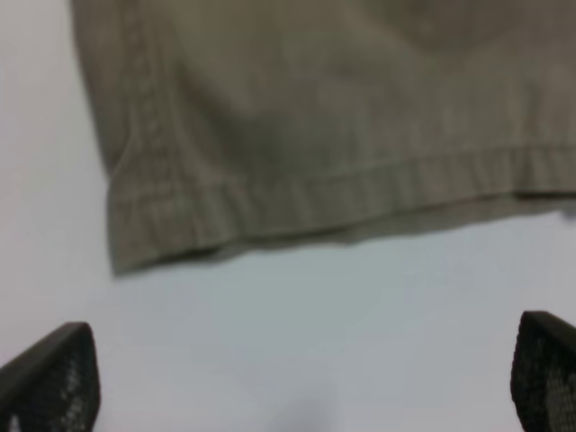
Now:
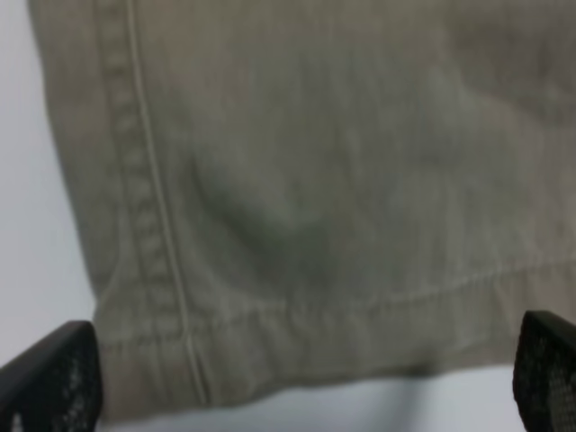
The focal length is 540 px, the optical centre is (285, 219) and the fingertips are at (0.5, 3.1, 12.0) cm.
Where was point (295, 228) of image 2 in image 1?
[253, 117]
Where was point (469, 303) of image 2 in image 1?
[381, 183]
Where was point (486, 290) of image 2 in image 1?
[394, 174]
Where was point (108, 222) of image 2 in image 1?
[120, 111]
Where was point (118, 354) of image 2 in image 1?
[128, 210]
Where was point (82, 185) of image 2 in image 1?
[101, 84]
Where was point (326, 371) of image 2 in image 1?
[278, 230]
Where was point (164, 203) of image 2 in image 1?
[162, 94]
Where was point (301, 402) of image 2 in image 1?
[261, 260]
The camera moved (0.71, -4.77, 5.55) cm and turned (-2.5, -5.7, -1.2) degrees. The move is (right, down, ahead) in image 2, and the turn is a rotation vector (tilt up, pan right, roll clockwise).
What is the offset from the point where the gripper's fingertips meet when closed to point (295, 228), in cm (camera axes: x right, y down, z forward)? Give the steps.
Same point in image 1: (253, 117)
Lens distortion: small
With the camera's turn undone = (253, 117) rotated by (2.5, 5.7, 1.2) degrees = (309, 92)
Disparity in y = 92 - 228 = -136 px
Pixels from centre = 92 - 219 = -127 px
Depth = (focal length × move down - pixels from centre × move ahead) / disparity = (540 × (-4.77) - (-127) × 5.55) / (-136) = (-2575.8 - (-704.85)) / (-136) = -1870.95 / (-136) = 13.8 cm
Right of the camera = (x - centre x) × depth / focal length = (295 - 285) × 13.8 / 540 = 0.3 cm
Down from the camera = (y - centre y) × depth / focal length = (228 - 219) × 13.8 / 540 = 0.2 cm
Offset = (right, down, depth) - fingertips = (0.3, 0.2, 13.8) - (0.5, 3.1, 12.0) = (-0.2, -2.9, 1.8) cm
Between the fingers? no
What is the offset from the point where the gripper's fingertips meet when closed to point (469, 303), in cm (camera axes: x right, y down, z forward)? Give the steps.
Same point in image 1: (381, 183)
Lens distortion: small
With the camera's turn undone = (381, 183) rotated by (2.5, 5.7, 1.2) degrees = (439, 161)
Disparity in y = 161 - 303 = -142 px
Pixels from centre = 161 - 219 = -58 px
Depth = (focal length × move down - pixels from centre × move ahead) / disparity = (540 × (-4.77) - (-58) × 5.55) / (-142) = (-2575.8 - (-321.9)) / (-142) = -2253.9 / (-142) = 15.9 cm
Right of the camera = (x - centre x) × depth / focal length = (469 - 285) × 15.9 / 540 = 5.4 cm
Down from the camera = (y - centre y) × depth / focal length = (303 - 219) × 15.9 / 540 = 2.5 cm
Offset = (right, down, depth) - fingertips = (5.4, 2.5, 15.9) - (0.5, 3.1, 12.0) = (4.9, -0.6, 3.9) cm
Between the fingers? no
